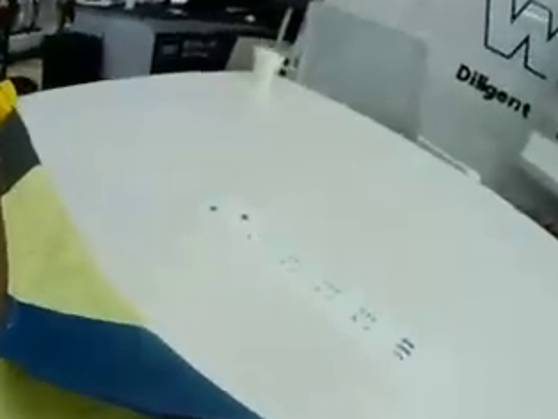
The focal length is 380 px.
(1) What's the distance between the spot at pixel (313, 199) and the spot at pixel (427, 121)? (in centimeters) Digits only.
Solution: 218.5
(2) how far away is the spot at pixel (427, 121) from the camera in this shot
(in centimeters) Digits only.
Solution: 233.5
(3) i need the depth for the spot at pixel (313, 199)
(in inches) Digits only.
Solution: 17.9
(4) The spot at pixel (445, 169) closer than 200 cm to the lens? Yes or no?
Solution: Yes
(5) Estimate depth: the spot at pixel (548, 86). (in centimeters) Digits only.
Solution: 177.5
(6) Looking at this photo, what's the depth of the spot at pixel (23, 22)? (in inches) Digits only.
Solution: 136.4
